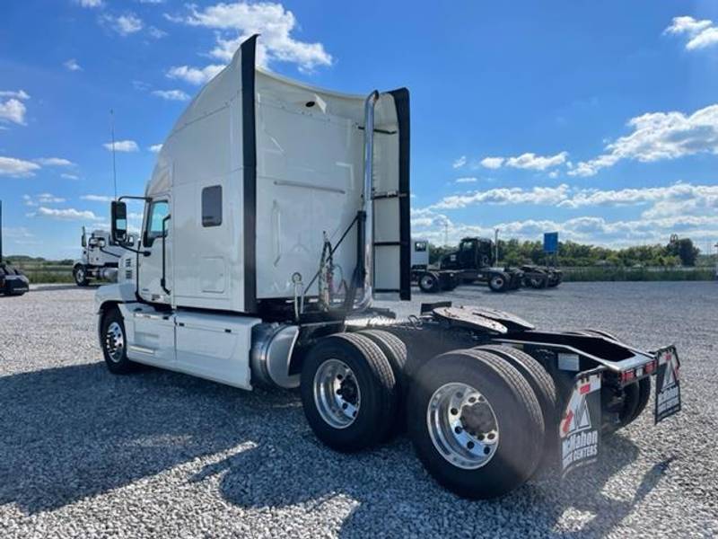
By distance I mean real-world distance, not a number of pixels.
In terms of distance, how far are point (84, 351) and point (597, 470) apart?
8.77 metres

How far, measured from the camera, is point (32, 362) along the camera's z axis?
858cm

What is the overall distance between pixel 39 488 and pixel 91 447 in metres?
0.80

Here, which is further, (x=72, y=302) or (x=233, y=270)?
(x=72, y=302)

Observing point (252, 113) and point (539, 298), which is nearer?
point (252, 113)

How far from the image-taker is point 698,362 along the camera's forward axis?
8.35m

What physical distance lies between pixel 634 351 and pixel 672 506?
4.57ft

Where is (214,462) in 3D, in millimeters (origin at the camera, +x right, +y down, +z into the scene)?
(-1200, 1603, 4336)

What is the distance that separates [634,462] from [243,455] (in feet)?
10.7

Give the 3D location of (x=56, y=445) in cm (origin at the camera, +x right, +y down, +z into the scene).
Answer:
(-275, 159, 472)

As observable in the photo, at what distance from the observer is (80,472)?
4121 mm

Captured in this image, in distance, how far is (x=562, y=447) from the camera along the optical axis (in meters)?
3.38

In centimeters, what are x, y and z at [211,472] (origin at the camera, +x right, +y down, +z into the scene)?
(-117, 161, 414)

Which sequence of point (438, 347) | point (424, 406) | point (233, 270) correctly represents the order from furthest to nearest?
1. point (233, 270)
2. point (438, 347)
3. point (424, 406)

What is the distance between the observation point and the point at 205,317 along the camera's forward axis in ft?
20.5

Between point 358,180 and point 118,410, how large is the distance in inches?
157

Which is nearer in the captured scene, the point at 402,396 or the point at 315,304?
the point at 402,396

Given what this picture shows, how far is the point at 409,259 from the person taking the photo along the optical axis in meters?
7.04

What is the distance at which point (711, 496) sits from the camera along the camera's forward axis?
3.67 metres

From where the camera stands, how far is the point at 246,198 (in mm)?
5559

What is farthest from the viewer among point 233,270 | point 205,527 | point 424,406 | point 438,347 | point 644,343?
point 644,343

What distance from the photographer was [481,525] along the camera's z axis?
3.27 meters

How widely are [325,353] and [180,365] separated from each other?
8.52 feet
